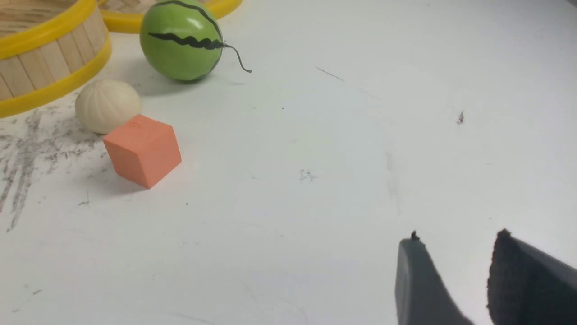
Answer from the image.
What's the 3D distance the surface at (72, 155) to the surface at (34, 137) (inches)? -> 1.9 inches
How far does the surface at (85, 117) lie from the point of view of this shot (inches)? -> 13.1 inches
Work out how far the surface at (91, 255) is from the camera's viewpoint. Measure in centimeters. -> 25.9 centimeters
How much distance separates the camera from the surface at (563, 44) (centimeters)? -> 43.6 centimeters
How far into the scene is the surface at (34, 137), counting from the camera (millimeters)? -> 351 millimeters
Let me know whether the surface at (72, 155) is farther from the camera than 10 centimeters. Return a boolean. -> True
